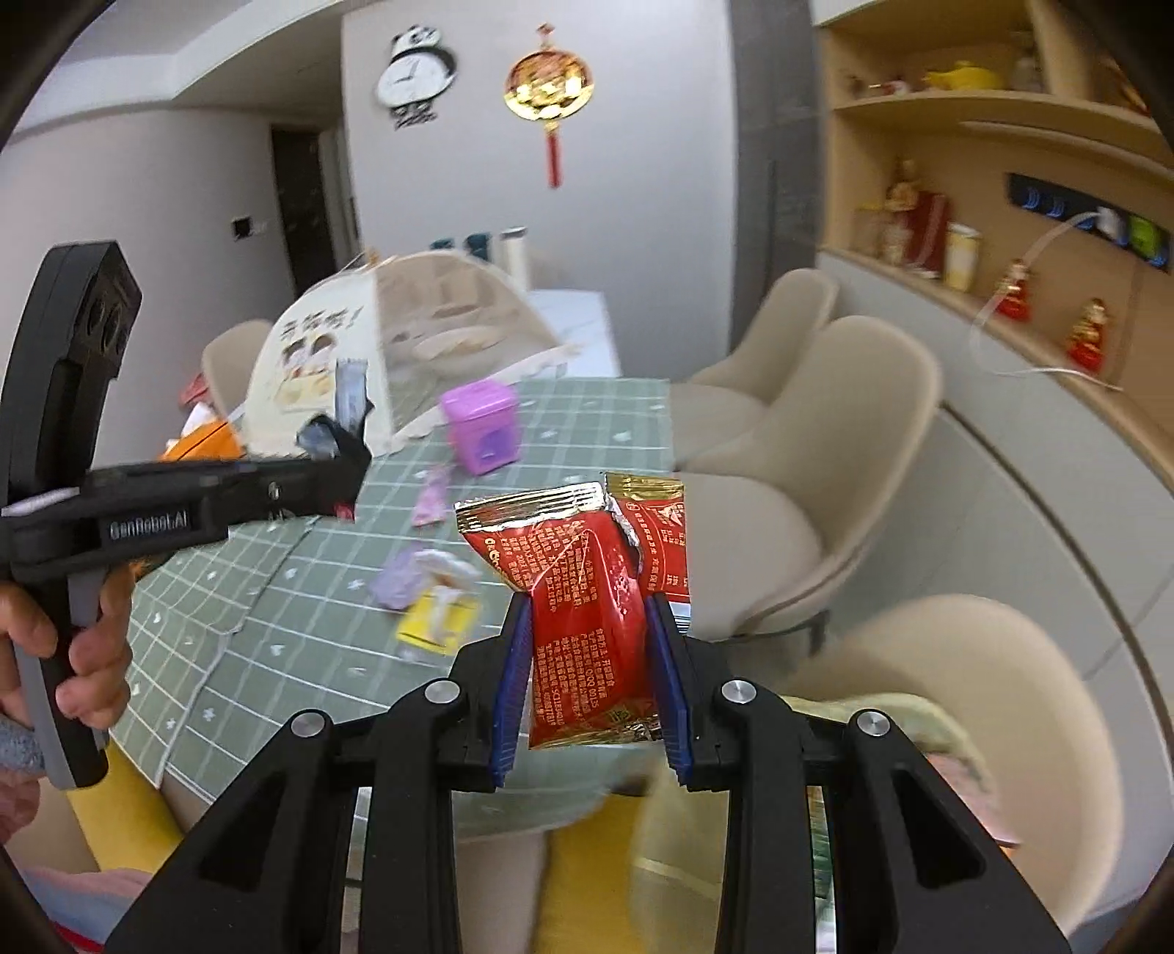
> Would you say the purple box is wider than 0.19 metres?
No
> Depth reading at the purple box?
0.499 metres
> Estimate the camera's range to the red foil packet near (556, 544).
0.128 metres
